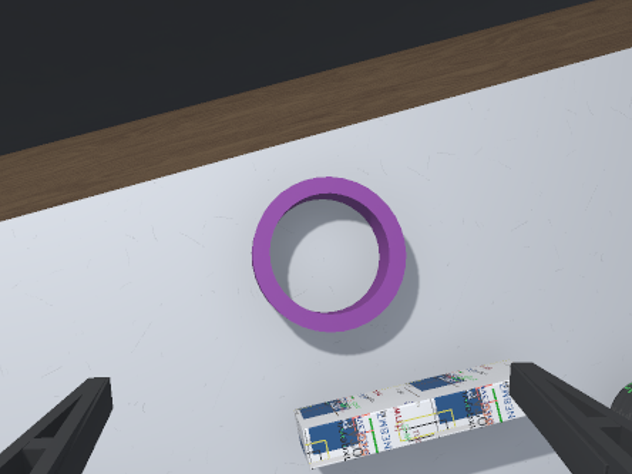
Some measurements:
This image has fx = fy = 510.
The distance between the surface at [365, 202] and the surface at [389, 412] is 124 mm.
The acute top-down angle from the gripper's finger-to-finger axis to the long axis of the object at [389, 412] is 10°.
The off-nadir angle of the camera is 10°.
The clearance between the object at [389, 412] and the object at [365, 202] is 44 mm.
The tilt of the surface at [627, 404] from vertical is 0°.
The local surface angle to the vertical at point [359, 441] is 90°.
